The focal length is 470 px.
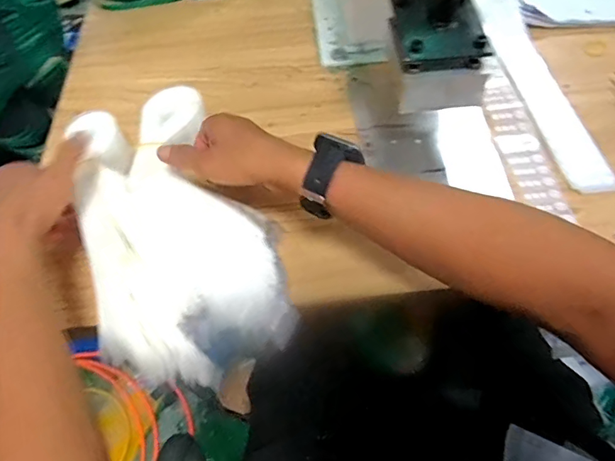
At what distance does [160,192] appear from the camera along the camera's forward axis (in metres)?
0.46

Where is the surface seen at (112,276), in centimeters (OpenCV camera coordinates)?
(-17.1, 4.0, 41.1)

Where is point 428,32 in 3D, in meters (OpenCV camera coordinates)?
(0.111, -0.182, 0.431)

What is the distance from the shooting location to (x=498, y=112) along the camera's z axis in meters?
0.55

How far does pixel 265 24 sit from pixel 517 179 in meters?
0.42

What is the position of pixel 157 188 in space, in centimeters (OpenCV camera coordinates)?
(-14.7, -4.1, 45.9)

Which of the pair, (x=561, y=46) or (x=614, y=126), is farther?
(x=561, y=46)

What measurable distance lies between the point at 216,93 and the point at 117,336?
13.41 inches

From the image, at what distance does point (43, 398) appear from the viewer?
0.30 meters

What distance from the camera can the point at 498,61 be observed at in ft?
1.97

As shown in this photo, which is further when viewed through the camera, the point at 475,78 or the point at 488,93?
the point at 488,93

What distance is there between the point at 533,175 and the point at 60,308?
1.617ft

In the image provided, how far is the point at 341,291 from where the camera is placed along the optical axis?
46.9 cm

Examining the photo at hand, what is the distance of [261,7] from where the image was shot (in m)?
0.72

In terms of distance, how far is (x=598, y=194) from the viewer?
1.540ft

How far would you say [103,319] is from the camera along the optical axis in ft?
1.27

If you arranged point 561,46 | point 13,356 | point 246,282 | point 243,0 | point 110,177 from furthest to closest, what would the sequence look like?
point 243,0, point 561,46, point 110,177, point 246,282, point 13,356

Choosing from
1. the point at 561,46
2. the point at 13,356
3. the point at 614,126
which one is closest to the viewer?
the point at 13,356

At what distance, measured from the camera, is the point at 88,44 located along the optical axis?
27.00 inches

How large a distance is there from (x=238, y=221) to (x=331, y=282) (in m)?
0.11

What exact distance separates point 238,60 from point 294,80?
3.57 inches

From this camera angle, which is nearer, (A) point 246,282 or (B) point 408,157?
(A) point 246,282

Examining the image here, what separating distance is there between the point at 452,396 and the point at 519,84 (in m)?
0.38
